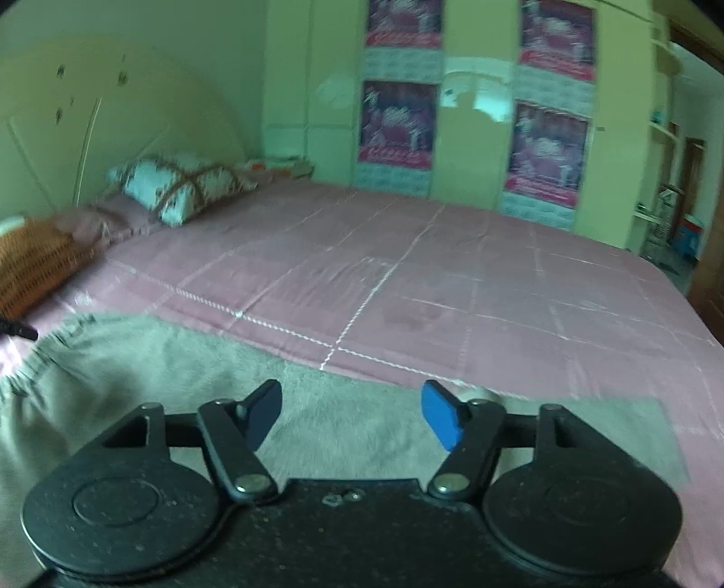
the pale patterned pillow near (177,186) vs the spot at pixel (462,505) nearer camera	spot at pixel (462,505)
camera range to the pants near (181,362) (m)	0.358
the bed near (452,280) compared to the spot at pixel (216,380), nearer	spot at pixel (216,380)
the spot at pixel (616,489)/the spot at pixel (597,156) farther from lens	spot at pixel (597,156)
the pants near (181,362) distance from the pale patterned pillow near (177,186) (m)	0.635
